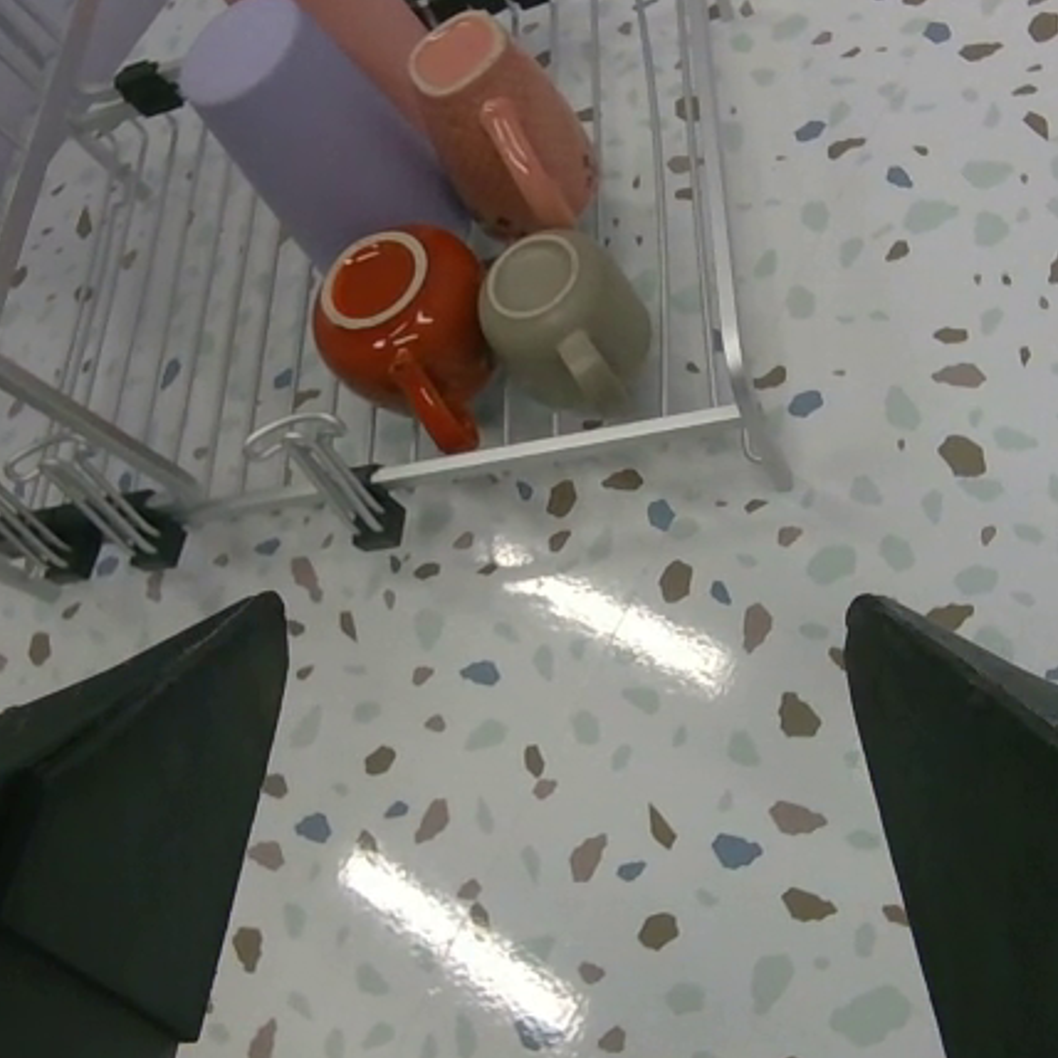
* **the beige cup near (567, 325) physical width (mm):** 60
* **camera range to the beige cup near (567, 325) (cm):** 38
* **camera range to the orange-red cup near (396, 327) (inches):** 16
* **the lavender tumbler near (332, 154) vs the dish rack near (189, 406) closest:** lavender tumbler
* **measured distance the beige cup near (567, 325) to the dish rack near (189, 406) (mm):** 297
